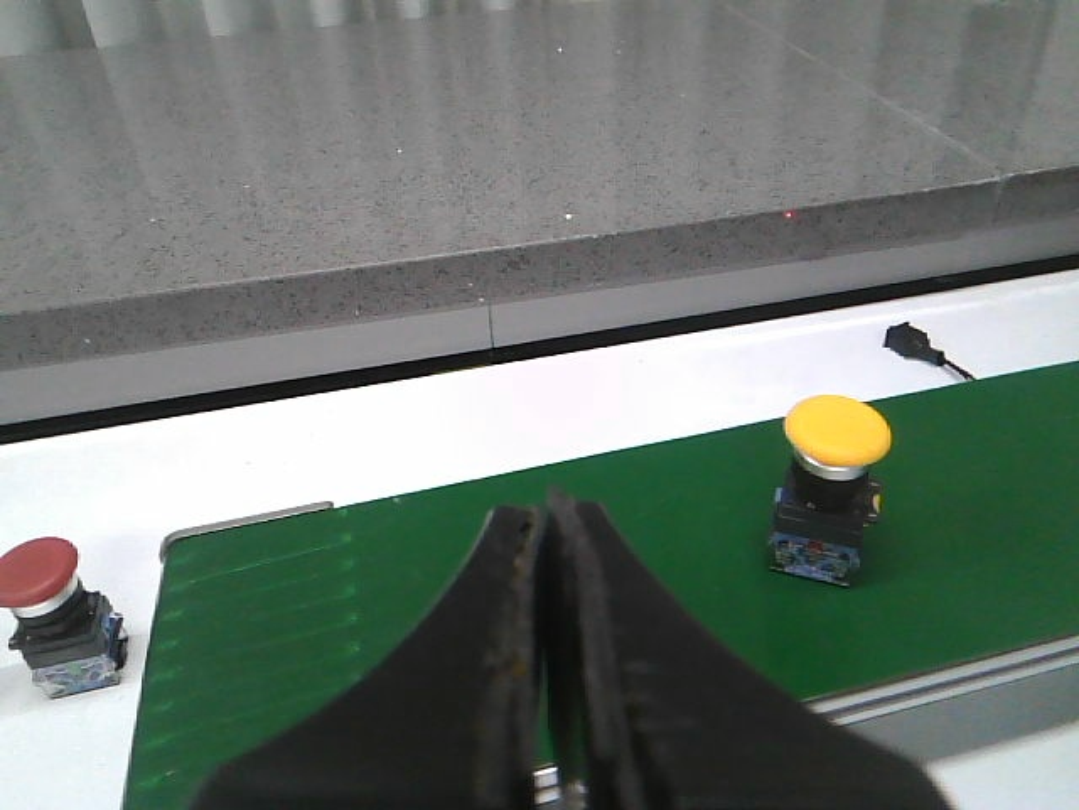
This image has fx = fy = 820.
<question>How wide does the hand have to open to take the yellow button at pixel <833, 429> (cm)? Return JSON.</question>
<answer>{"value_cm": 3.7}</answer>
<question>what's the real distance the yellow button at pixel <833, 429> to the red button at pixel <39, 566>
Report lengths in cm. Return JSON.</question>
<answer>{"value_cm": 34.8}</answer>
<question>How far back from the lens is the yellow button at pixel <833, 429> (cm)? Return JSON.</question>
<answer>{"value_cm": 31.6}</answer>
